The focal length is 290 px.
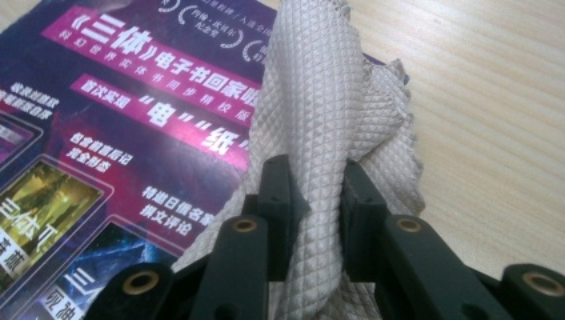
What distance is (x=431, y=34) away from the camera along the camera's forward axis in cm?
16.1

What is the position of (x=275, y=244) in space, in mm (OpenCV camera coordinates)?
(-2, 21, 71)

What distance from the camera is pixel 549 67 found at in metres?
0.150

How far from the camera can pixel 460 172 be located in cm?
12.7

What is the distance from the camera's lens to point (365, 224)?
6.9 cm

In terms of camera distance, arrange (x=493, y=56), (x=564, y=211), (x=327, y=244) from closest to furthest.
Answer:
(x=327, y=244)
(x=564, y=211)
(x=493, y=56)

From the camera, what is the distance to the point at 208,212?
113 millimetres

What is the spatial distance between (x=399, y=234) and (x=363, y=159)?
4.1cm

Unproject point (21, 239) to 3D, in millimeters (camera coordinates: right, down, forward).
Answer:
(-100, 31, 111)

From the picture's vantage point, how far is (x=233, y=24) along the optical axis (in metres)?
0.153

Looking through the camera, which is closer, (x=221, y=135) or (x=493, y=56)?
(x=221, y=135)

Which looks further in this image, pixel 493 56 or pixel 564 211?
pixel 493 56

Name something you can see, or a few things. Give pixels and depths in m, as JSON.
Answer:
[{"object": "cover", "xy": [133, 120], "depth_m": 0.131}, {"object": "bunched grey waffle-textured cloth", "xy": [319, 100], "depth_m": 0.085}]

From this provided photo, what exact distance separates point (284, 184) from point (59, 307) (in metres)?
0.094

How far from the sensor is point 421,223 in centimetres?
6.7

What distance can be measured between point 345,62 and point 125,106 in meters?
0.103

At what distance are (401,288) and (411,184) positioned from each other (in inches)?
1.71

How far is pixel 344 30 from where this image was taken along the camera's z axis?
92 millimetres
